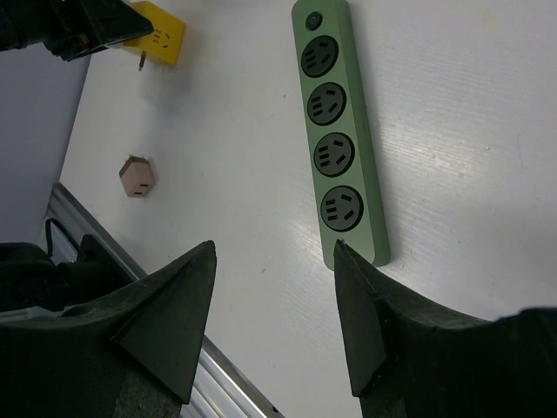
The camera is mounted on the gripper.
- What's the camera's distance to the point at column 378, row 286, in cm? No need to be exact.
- 9 cm
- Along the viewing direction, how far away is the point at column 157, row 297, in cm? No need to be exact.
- 9 cm
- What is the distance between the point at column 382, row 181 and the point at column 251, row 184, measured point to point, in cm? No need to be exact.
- 15 cm
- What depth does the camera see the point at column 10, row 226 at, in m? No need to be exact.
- 0.67 m
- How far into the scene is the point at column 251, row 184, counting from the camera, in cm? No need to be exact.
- 37 cm
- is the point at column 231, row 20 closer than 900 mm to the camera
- yes
